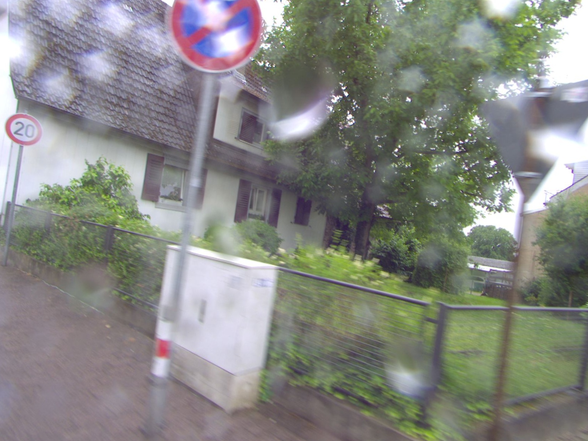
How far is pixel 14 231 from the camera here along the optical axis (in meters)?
8.07

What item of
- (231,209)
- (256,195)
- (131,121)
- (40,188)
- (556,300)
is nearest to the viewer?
(40,188)

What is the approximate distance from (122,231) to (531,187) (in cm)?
510

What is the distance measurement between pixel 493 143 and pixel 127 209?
8.22 m

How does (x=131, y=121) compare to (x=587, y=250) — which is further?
(x=587, y=250)

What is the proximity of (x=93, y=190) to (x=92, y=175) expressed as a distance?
1.09 feet

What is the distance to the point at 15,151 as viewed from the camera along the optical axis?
7.45 m

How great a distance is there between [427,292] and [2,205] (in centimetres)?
1329

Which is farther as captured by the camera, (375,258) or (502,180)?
(375,258)

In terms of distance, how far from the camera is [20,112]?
24.9 ft

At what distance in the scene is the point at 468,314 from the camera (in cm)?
983

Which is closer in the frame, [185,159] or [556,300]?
[185,159]

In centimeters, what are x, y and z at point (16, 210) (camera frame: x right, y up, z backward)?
(-604, 21, -810)

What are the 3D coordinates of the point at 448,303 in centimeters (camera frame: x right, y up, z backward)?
(492, -254, -1161)

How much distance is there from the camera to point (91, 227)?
556 cm

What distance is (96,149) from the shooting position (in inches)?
371

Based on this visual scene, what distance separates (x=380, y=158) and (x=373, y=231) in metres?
5.71

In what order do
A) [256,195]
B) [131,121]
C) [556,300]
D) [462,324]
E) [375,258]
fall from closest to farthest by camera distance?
[462,324], [131,121], [256,195], [556,300], [375,258]

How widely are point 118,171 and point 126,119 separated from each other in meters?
1.95

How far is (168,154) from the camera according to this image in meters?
10.6

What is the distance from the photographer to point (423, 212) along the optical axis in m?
12.0

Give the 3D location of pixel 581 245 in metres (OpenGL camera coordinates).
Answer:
(10.97, -0.91, -14.01)

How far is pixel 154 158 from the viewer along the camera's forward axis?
34.6 ft
